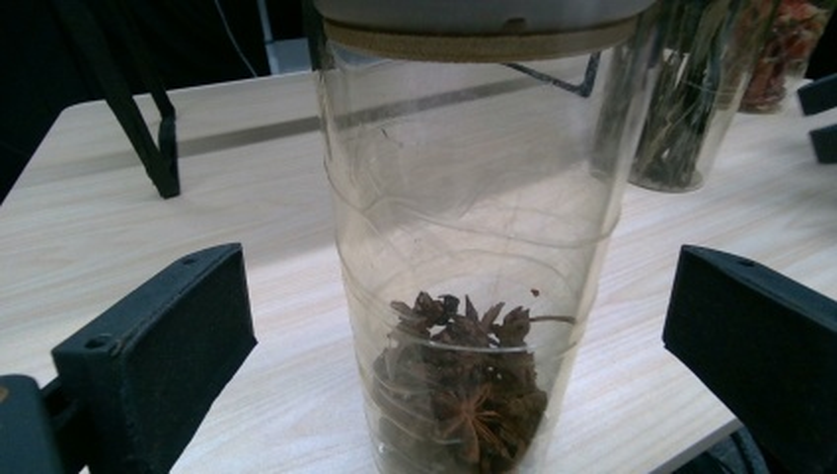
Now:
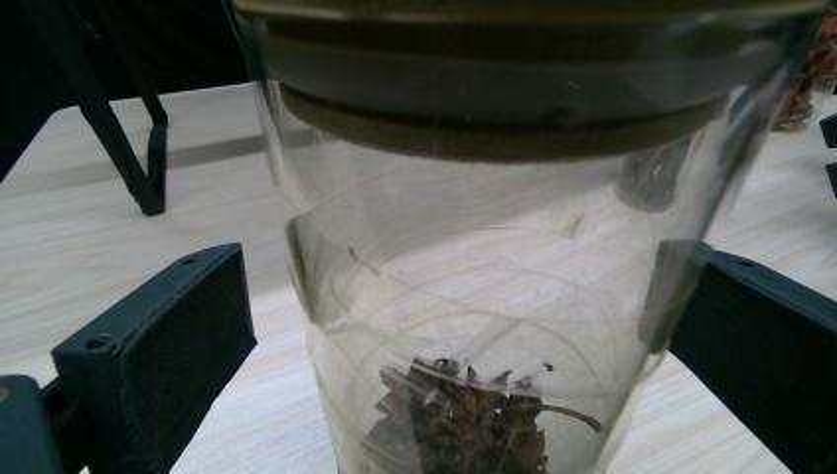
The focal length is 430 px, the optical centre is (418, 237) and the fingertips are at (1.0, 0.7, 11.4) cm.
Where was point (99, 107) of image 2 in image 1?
[124, 97]
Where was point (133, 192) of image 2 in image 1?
[151, 176]
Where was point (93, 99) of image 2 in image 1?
[117, 89]
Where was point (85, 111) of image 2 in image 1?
[110, 101]
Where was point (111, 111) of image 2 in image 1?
[133, 101]
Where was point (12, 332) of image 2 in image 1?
[52, 298]
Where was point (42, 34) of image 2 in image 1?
[73, 28]
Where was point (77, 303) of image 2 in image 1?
[107, 273]
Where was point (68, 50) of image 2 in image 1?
[96, 42]
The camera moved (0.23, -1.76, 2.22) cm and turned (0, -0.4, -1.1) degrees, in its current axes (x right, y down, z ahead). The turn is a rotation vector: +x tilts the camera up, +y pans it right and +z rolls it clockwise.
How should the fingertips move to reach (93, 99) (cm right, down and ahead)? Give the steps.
In image 1: (117, 89)
Lens distortion: small
With the camera's turn undone = (117, 89) rotated by (0, 0.4, 1.1) degrees = (124, 84)
Shift in x = 124 - 93 = 31 px
Pixels from centre = 124 - 418 = -294 px
Depth = (focal length * move right - pixels from centre * move ahead) / shift = (430 * 0.23 - (-294) * 2.22) / 31 = (98.9 - (-652.68)) / 31 = 751.58 / 31 = 24.2 cm
Right of the camera ~ -18.5 cm
Down from the camera ~ -7.9 cm
Offset = (right, down, depth) - fingertips = (-18.5, -7.9, 24.2) - (1.0, 0.7, 11.4) = (-19.5, -8.6, 12.8) cm
Would closing now pinch that exact spot? no
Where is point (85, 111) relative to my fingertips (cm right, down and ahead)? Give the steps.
In image 1: (110, 101)
Lens distortion: small
With the camera's turn undone = (110, 101) rotated by (0, 0.4, 1.1) degrees = (117, 96)
Shift in x = 117 - 85 = 32 px
Pixels from centre = 117 - 418 = -301 px
Depth = (focal length * move right - pixels from centre * move ahead) / shift = (430 * 0.23 - (-301) * 2.22) / 32 = (98.9 - (-668.22)) / 32 = 767.12 / 32 = 24.0 cm
Right of the camera ~ -18.8 cm
Down from the camera ~ -7.1 cm
Offset = (right, down, depth) - fingertips = (-18.8, -7.1, 24.0) - (1.0, 0.7, 11.4) = (-19.8, -7.8, 12.6) cm
Would closing now pinch that exact spot? no
